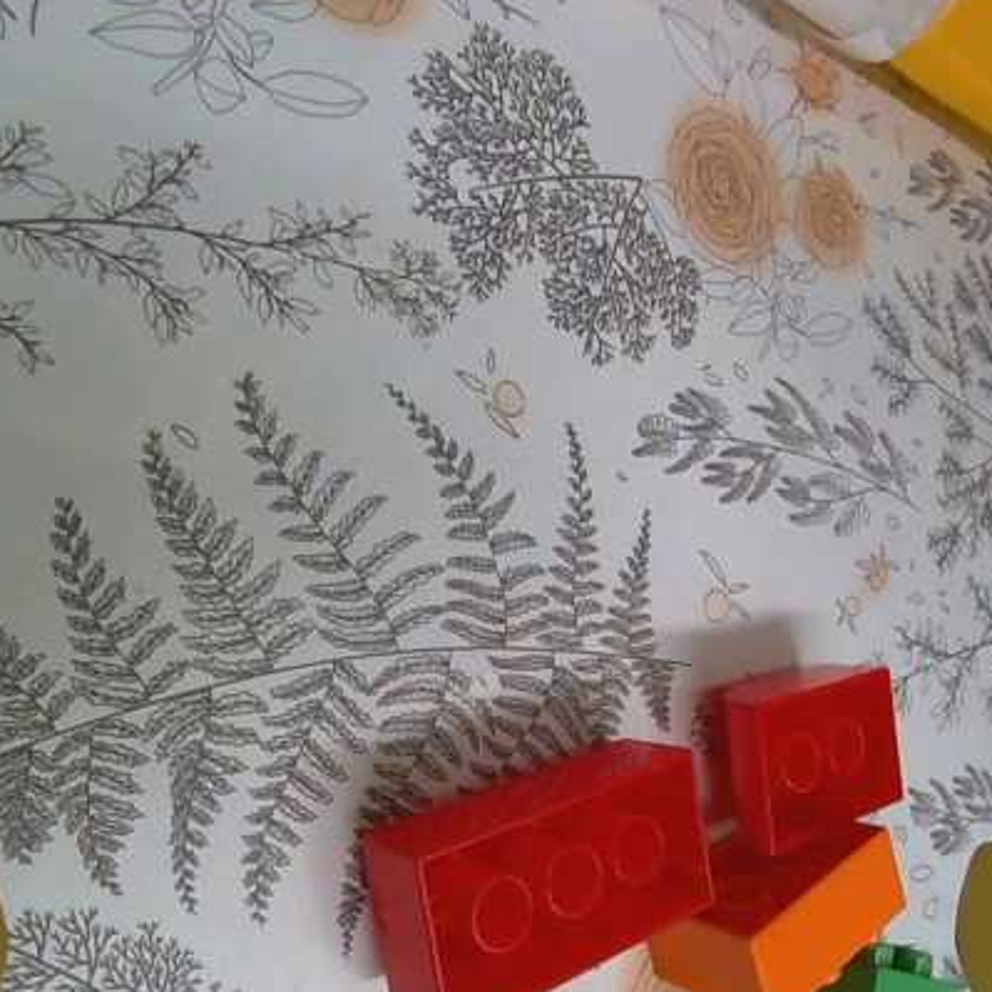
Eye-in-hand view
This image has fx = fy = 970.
How far must the arm move sideways so the gripper is aligned with the long red lego near (545,881)?
Answer:
1.3 cm right
In the direction the gripper is pointing, how far off is the long red lego near (545,881)?
Answer:
5.7 cm
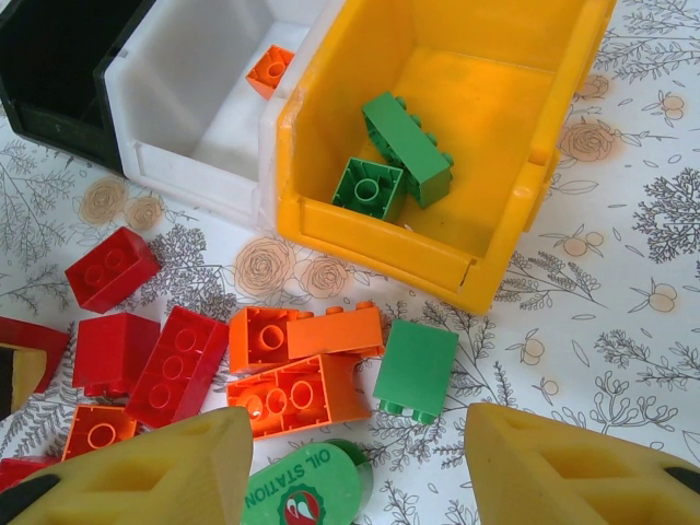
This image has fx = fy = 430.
How far must the arm move sideways so the gripper is aligned with the orange brick near (269,69)?
Answer:
5.6 cm left
In the direction the gripper is pointing, how far off is the loose green brick near (416,370)?
Answer:
8.7 cm
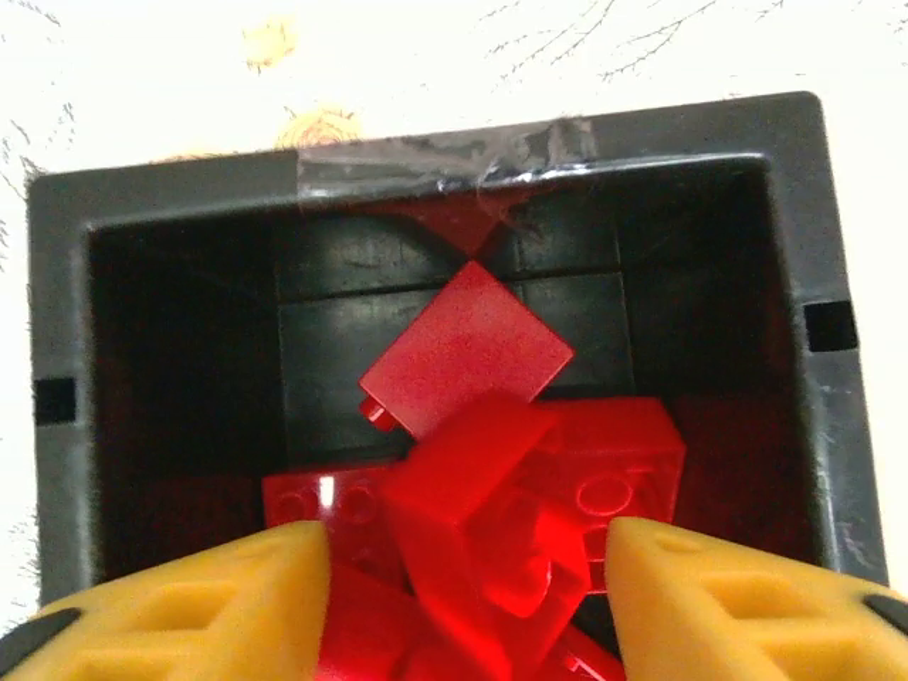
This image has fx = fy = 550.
How far must the arm move sideways so the gripper is aligned with the black bin near (57,285)?
Answer:
6.1 cm left
In the direction the gripper is pointing, how far off is the black bin near (57,285)?
Answer:
0.6 cm
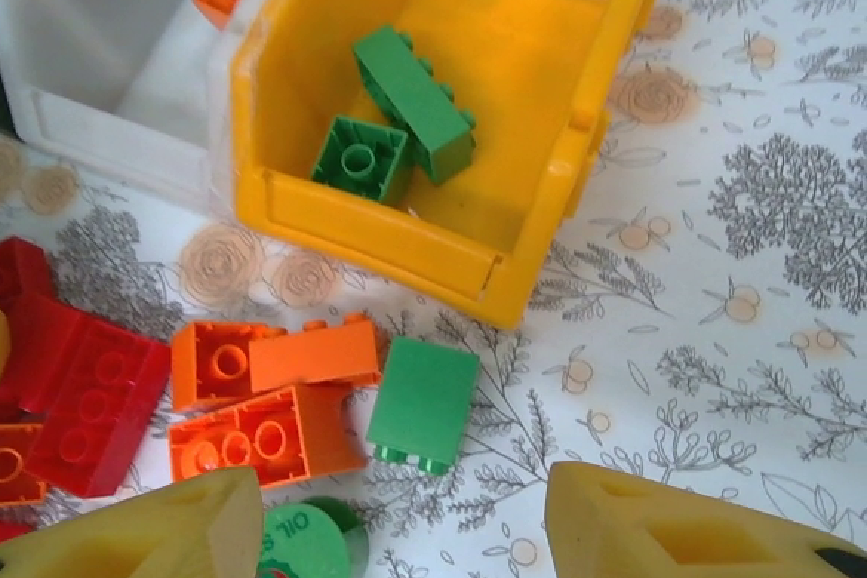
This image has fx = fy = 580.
How far must the arm move sideways so the gripper is aligned with the yellow bin near (363,234)?
Answer:
1.2 cm left
In the direction the gripper is pointing, how far off is the green brick near (423,405)?
Answer:
9.1 cm
